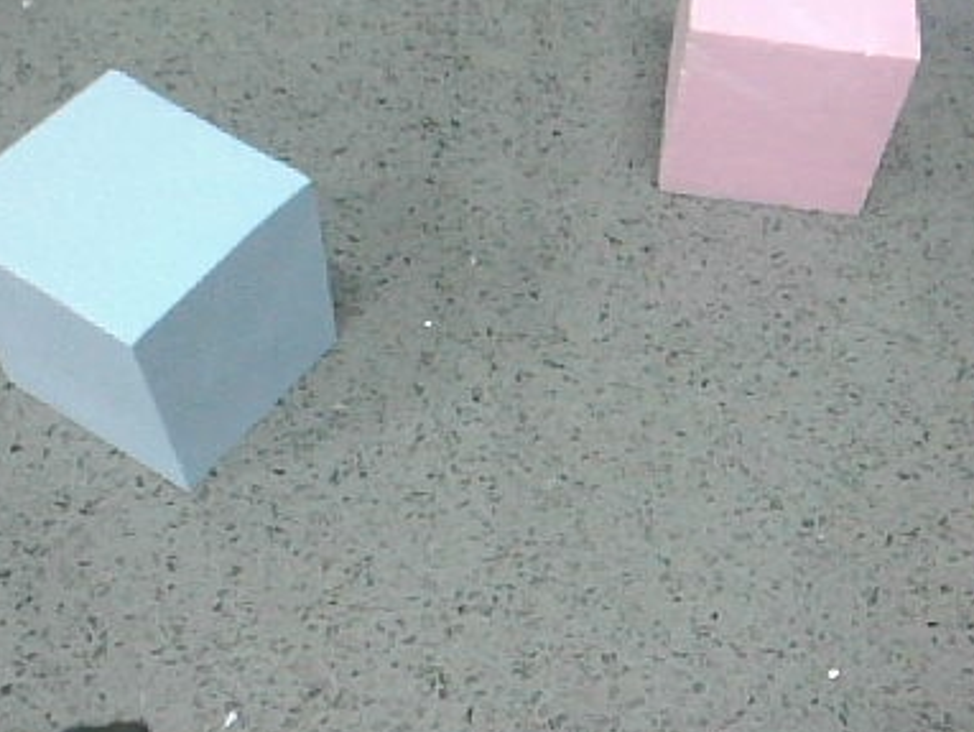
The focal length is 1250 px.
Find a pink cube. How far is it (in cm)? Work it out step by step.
Location: (789, 72)
Opposite edges: (672, 60), (907, 88)
Size in pixels = sqrt((907 - 672)**2 + (88 - 60)**2) = 237 px
Real size ~ 6.4 cm
Depth = focal length * real size / size in pixels = 1250 * 6.4 / 237 = 33.8 cm
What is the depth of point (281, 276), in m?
0.301
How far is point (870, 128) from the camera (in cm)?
35.1
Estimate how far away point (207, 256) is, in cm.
27.5
